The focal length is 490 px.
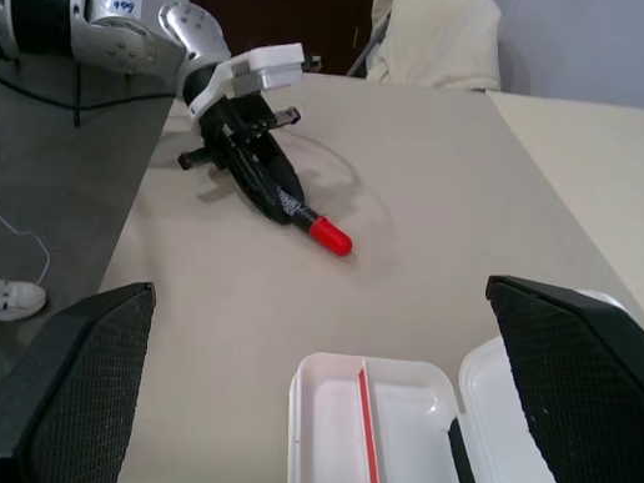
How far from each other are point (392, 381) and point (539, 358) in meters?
0.212

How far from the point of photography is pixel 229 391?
10.56 inches

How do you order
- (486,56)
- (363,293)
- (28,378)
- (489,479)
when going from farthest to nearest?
(486,56)
(363,293)
(489,479)
(28,378)

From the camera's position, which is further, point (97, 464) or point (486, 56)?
point (486, 56)

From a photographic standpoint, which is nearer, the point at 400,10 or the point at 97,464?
the point at 97,464

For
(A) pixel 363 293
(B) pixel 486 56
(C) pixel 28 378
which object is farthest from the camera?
(B) pixel 486 56

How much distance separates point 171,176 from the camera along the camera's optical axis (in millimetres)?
420

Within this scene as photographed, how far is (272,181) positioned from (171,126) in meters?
0.161

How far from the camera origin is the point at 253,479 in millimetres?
233

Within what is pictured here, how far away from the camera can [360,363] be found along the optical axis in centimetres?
28.9

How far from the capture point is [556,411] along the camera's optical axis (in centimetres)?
8.1

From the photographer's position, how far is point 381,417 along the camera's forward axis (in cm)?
27.1

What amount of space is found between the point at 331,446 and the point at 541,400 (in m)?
0.188

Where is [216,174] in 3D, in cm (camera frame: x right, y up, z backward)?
(-9.4, 6.0, -43.1)

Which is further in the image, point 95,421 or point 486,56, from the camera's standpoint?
point 486,56

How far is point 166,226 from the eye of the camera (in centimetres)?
37.0

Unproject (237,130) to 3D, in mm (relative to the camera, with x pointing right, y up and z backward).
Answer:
(-66, 87, -380)

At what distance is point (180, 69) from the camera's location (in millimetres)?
387

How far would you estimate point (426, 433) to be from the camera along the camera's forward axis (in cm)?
26.7

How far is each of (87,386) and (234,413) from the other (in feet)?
0.675

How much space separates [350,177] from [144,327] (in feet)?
1.238

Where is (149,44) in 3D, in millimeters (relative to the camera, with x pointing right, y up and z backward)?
(-132, 151, -367)

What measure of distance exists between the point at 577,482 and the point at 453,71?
110.4 cm
